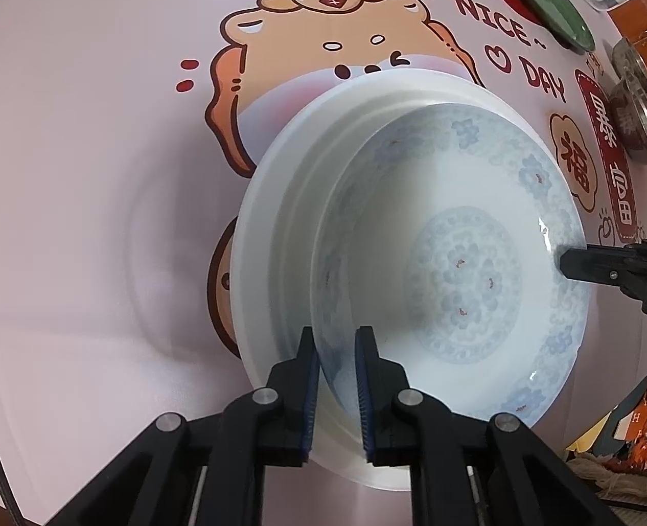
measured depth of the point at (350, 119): 0.126 m
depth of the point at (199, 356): 0.128 m
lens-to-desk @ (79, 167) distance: 0.116 m
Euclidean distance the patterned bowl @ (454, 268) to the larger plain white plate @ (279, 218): 0.091 m
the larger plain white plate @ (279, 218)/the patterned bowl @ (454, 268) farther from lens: the patterned bowl
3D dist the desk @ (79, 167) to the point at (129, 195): 0.036 m
